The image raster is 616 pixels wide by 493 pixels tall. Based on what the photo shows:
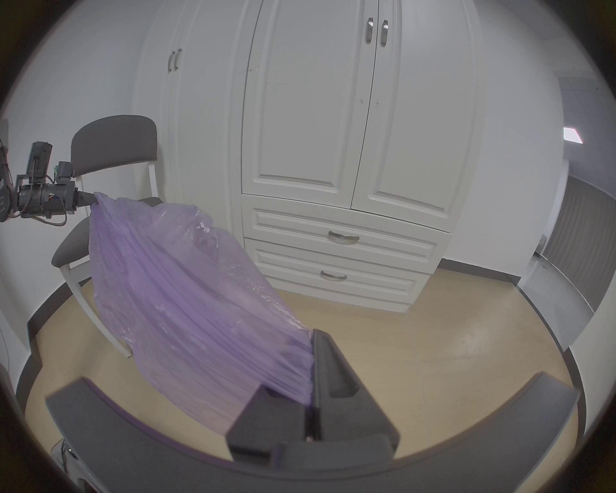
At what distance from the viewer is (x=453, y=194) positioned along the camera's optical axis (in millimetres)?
430

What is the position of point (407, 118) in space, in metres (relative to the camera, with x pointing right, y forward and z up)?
(0.291, 0.366, 0.375)

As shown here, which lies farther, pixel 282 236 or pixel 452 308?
pixel 452 308

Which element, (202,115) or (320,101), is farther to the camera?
(202,115)

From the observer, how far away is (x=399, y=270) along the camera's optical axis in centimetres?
60.0

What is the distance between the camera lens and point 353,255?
1.992 feet

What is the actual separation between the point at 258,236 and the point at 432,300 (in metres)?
1.009

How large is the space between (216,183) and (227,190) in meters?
0.061

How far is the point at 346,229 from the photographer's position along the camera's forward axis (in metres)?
0.565

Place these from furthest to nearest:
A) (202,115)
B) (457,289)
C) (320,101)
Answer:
(457,289) → (202,115) → (320,101)

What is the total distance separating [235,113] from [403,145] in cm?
55.4

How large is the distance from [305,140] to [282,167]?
0.116 meters

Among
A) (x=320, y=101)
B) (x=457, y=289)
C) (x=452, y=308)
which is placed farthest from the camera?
(x=457, y=289)

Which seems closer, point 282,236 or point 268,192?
point 268,192

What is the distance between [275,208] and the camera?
22.87 inches

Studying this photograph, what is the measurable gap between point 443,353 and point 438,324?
165mm

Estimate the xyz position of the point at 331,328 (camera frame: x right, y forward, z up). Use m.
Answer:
(0.095, 0.635, -0.333)

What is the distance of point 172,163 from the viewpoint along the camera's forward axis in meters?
0.566

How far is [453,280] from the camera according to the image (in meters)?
1.008

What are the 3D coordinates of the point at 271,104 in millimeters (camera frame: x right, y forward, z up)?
(-116, 416, 449)

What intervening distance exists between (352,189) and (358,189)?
2.0 centimetres

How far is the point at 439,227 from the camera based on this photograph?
1.614 ft

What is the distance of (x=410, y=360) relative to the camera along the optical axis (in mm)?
508
